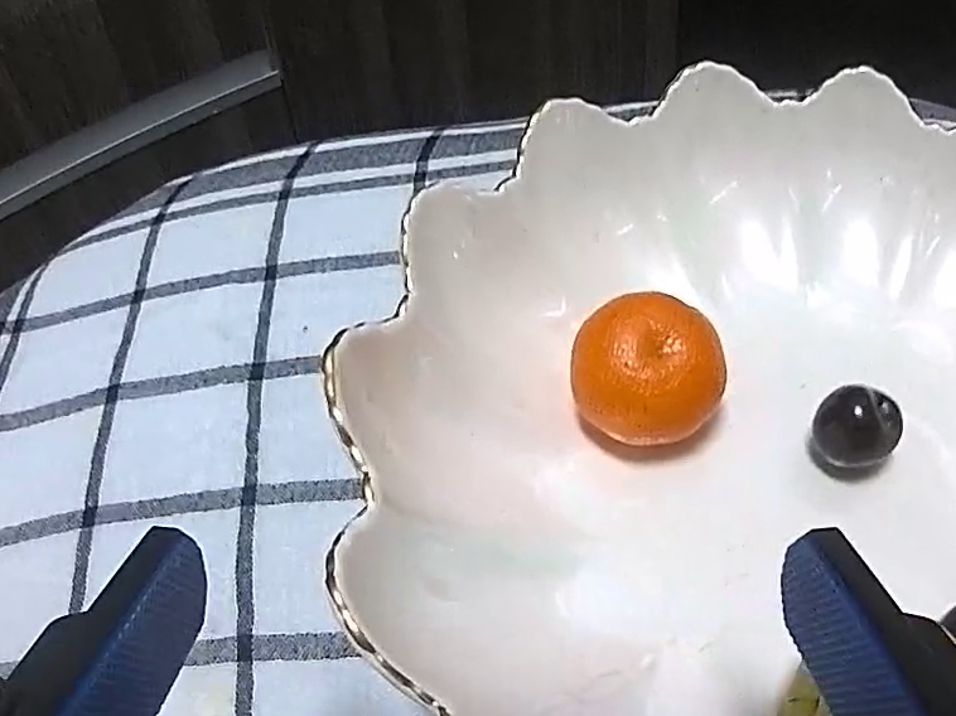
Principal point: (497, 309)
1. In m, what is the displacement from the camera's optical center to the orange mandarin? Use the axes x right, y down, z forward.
(0.044, 0.013, 0.216)
